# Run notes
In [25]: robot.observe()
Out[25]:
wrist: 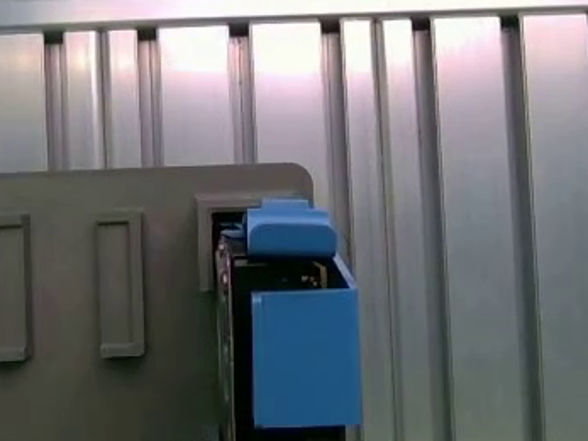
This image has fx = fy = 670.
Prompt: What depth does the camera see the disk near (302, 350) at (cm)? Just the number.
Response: 12.5

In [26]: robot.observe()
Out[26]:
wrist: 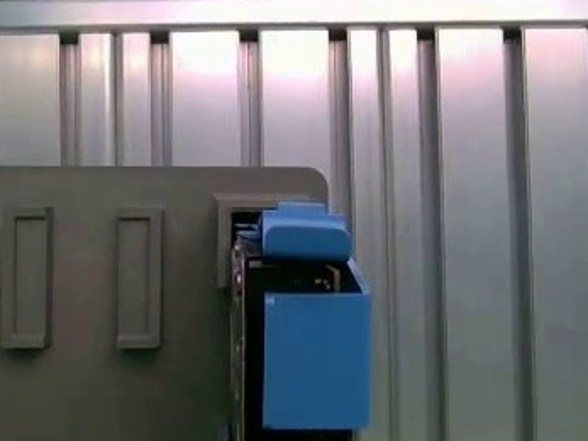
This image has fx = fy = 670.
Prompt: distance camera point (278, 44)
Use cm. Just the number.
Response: 29.5

